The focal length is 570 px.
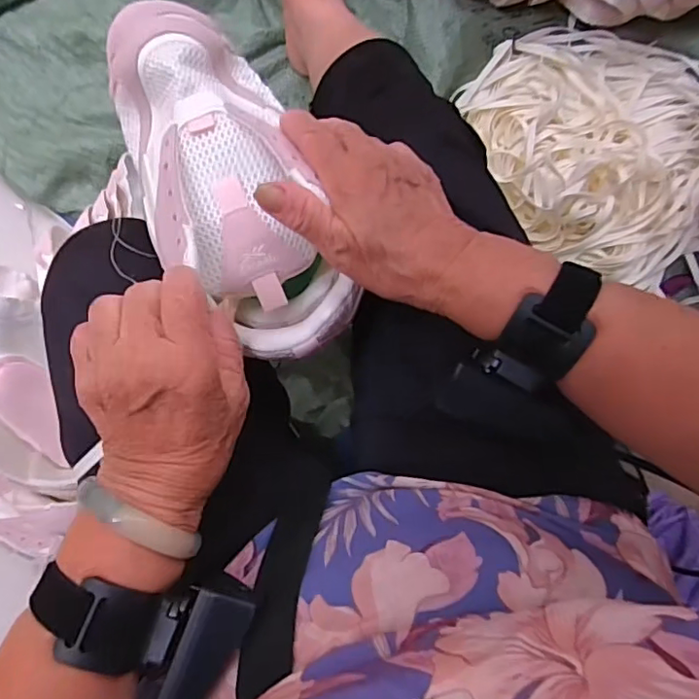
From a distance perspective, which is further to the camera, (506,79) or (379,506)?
(506,79)

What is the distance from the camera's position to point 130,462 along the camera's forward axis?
267 millimetres

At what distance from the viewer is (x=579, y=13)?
0.677 m

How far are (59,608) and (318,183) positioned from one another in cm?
24.1

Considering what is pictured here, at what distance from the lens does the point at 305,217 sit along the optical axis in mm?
291

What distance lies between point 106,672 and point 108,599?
33 millimetres

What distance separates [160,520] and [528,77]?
633 mm

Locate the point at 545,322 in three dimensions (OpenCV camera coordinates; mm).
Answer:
(91, -12, 271)

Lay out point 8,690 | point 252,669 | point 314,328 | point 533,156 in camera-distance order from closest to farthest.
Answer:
point 8,690 → point 252,669 → point 314,328 → point 533,156

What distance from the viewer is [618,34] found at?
686 mm

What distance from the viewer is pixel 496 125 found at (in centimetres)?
66.7

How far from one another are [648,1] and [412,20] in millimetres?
242

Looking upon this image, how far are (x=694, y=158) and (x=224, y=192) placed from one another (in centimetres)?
60.2

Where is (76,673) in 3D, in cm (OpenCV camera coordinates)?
(-12.1, 14.3, 24.1)

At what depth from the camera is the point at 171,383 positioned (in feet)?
0.832

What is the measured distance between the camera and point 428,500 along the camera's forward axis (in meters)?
0.340

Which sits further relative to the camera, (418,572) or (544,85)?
(544,85)

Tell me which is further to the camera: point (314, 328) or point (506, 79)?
point (506, 79)

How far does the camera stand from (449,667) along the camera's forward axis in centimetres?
21.4

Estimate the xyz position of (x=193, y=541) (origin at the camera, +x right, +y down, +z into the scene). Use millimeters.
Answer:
(-79, 96, 279)

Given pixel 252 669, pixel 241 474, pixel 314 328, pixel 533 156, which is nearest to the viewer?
pixel 252 669

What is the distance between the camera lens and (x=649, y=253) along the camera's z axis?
67.4 centimetres

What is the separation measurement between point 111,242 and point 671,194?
60.4cm
